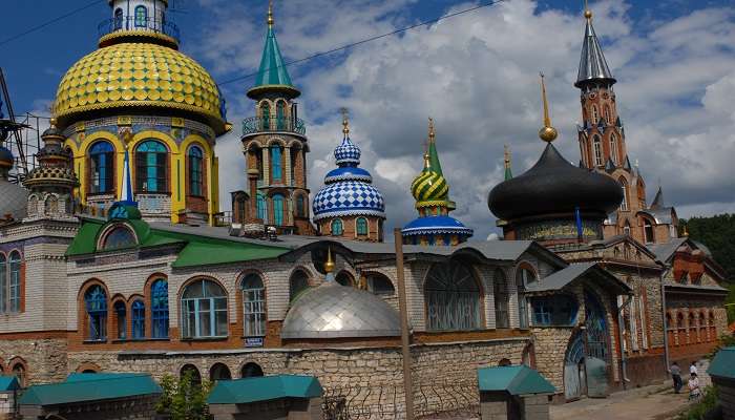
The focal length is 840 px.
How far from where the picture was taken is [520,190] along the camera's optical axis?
1182 inches

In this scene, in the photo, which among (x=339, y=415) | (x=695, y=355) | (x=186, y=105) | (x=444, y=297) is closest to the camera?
(x=339, y=415)

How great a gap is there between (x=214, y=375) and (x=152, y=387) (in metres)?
4.93

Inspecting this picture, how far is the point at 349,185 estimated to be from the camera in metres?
37.1

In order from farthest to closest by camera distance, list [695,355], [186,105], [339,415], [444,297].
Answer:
[695,355] → [186,105] → [444,297] → [339,415]

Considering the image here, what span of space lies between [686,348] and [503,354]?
503 inches

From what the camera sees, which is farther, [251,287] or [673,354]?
[673,354]

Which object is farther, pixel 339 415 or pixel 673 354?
pixel 673 354

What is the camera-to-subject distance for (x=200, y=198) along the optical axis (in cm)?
2817

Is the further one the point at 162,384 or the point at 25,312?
the point at 25,312

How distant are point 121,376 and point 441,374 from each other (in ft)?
27.7

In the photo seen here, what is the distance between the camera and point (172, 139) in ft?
90.4

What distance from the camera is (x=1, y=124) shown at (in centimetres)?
3241

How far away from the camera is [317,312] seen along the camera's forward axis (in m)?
18.6

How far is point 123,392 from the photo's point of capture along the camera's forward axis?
14227mm

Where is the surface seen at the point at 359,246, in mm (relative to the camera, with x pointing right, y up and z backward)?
(-219, -1006, -23375)

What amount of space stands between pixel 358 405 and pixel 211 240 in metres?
5.66

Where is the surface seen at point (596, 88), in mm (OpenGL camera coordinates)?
(15987, 8451, -58656)

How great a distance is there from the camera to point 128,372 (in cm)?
2136

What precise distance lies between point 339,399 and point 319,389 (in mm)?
3439

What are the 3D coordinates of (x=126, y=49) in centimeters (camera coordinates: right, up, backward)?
(-799, 531, -2792)

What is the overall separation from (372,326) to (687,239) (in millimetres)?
20675

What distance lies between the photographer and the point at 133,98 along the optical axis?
27.0 meters
